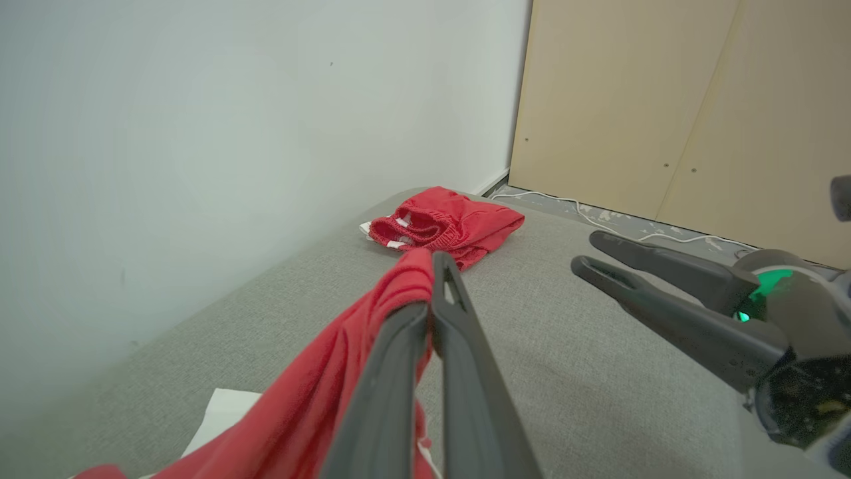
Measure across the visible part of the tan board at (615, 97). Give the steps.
Real size ≈ 56.0 cm
Edge pixels: (522, 84), (698, 109)
Size in the image = sqrt((698 - 522)^2 + (109 - 84)^2) = 178 px
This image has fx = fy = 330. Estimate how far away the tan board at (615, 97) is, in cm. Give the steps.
Depth = focal length * real size / size in the image = 330 * 56.0 / 178 = 103.8 cm
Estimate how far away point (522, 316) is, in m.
0.335
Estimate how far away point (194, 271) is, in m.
0.440
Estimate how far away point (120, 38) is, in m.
0.312
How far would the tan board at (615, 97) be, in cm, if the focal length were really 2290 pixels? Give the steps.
Depth = focal length * real size / size in the image = 2290 * 56.0 / 178 = 720.4 cm
